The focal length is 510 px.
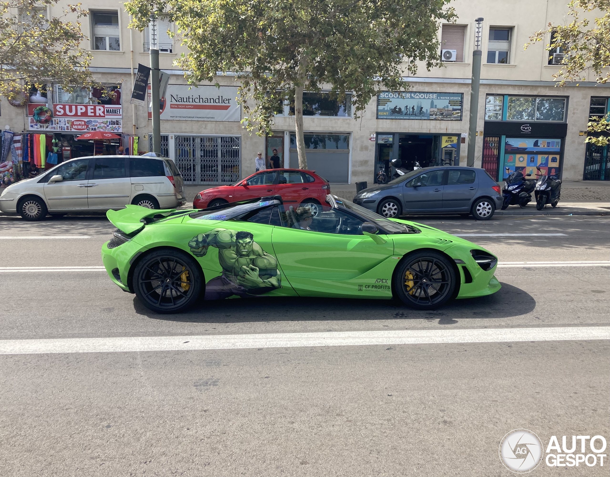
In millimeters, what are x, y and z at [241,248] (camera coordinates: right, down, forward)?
(-662, 108, 5289)

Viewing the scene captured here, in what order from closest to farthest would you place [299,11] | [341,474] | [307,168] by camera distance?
1. [341,474]
2. [299,11]
3. [307,168]

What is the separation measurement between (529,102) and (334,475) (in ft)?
81.4

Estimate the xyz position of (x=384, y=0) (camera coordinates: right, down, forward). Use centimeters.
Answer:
(217, -648, 1395)

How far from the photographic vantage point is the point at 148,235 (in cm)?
534

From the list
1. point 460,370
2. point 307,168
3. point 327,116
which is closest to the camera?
point 460,370

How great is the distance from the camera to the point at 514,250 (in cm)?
899

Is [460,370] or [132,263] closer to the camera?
[460,370]

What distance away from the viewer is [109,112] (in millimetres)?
22094

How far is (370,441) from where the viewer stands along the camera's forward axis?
3.04 m

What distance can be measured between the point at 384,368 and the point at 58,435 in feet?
7.65

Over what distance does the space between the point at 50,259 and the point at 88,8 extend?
17.6m

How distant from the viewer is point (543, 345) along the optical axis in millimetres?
4516

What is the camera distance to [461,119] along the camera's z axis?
23641 mm

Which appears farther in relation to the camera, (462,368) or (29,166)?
(29,166)

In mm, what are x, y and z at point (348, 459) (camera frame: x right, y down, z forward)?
(242, 1240, 2867)

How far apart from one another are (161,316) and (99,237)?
5.70m

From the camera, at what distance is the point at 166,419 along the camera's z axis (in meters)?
3.28

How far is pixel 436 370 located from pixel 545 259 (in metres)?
5.11

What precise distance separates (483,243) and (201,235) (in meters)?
6.24

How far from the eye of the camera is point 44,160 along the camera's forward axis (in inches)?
838

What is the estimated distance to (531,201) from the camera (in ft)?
59.2

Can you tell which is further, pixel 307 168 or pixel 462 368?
pixel 307 168
